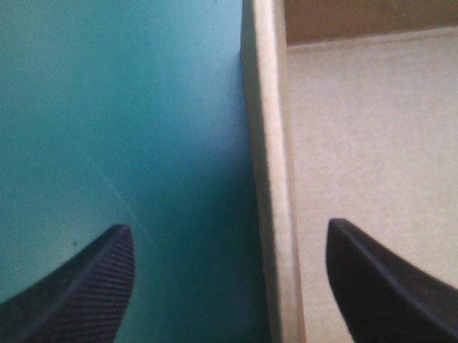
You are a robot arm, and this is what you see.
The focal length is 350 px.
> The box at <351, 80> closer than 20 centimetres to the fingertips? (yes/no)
Yes.
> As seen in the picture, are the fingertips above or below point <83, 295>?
Above.
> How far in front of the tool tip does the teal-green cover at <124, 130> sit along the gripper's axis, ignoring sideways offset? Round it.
8 centimetres.
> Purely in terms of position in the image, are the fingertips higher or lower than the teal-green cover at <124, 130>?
Lower.
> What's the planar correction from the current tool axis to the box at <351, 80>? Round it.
6 centimetres right, 4 centimetres up.
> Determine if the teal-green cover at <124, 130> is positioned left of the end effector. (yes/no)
Yes.
